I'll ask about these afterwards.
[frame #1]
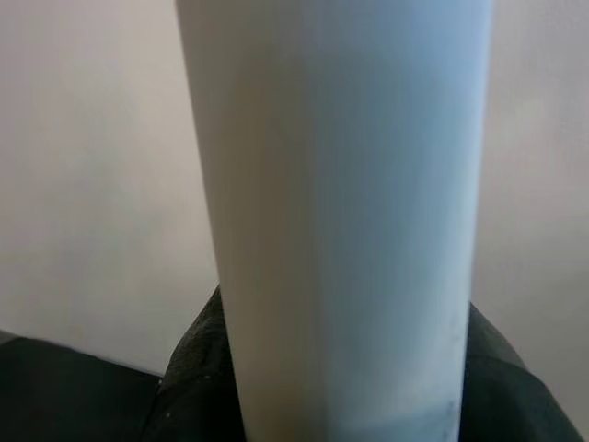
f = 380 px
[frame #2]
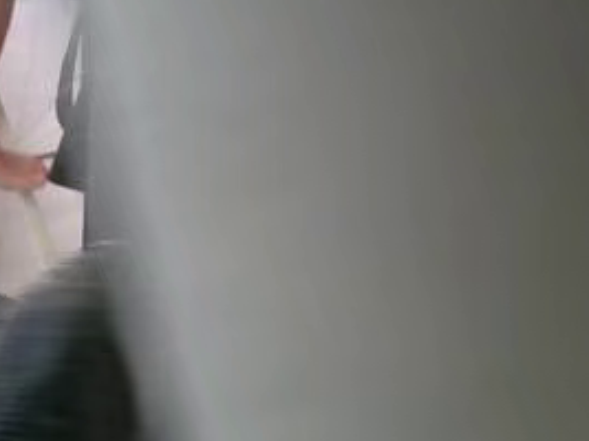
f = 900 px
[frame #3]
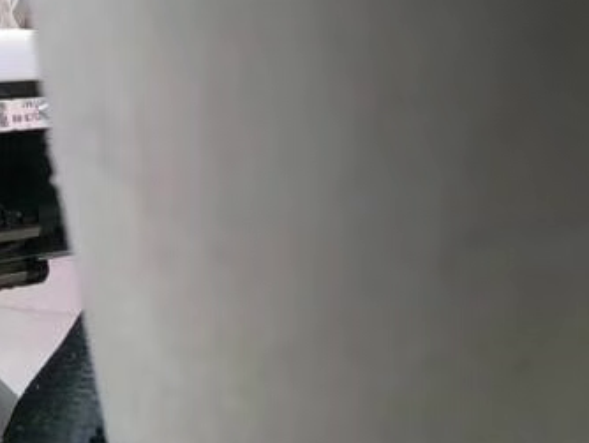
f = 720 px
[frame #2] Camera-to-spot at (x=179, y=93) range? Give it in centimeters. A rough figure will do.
It's 6 cm away.
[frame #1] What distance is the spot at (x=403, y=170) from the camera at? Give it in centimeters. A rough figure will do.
Close to 5 cm.
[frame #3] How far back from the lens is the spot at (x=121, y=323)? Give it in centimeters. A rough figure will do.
6 cm, roughly.
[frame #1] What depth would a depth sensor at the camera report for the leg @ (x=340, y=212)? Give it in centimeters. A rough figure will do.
About 5 cm.
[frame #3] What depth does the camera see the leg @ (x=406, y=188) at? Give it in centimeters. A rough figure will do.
It's about 5 cm away.
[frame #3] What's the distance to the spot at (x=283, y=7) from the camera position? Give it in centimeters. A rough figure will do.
Somewhere near 5 cm.
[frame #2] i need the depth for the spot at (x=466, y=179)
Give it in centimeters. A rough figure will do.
It's about 6 cm away.
